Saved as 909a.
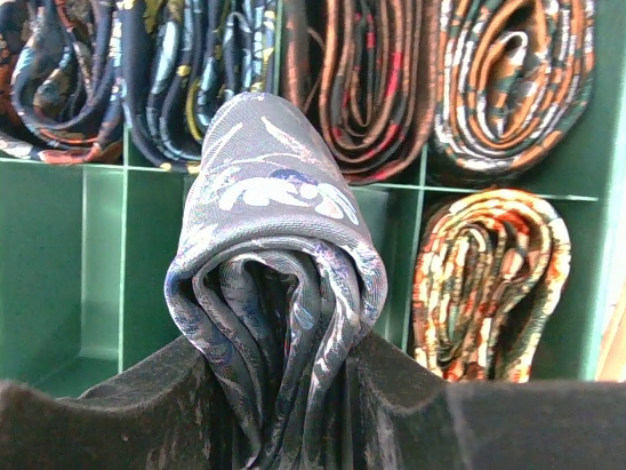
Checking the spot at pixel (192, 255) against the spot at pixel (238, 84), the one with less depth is the spot at pixel (192, 255).
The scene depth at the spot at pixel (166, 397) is 6.4 cm.
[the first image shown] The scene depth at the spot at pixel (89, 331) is 25.6 cm.
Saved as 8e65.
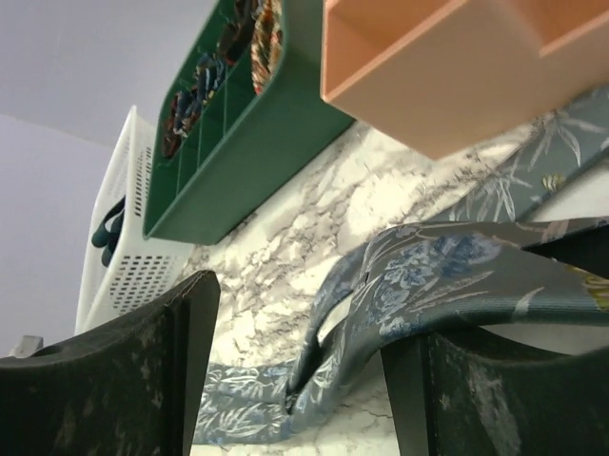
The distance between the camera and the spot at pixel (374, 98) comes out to 17.6 cm.
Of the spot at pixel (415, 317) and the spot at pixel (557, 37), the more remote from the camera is the spot at pixel (557, 37).
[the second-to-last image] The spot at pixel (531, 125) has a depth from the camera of 17.5 cm.
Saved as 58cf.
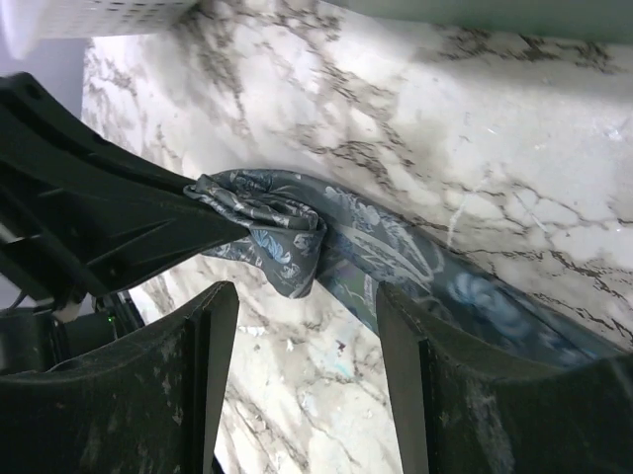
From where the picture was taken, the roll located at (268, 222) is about 19.4 cm away.
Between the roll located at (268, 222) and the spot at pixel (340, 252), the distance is 3.9 cm.
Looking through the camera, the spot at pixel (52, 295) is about 18.1 cm away.
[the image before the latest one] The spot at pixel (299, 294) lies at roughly 31.1 cm from the camera.
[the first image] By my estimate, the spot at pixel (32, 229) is 20.9 cm from the camera.
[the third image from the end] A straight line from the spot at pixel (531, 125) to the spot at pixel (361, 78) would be 7.2 cm long.
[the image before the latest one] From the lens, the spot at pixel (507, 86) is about 16.5 cm away.
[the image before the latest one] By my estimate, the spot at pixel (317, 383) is 23.5 cm from the camera.
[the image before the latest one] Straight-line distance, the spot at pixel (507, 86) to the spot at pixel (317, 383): 19.4 cm.
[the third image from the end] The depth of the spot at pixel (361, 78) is 19.7 cm.
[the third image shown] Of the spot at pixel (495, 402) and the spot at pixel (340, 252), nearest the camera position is the spot at pixel (495, 402).
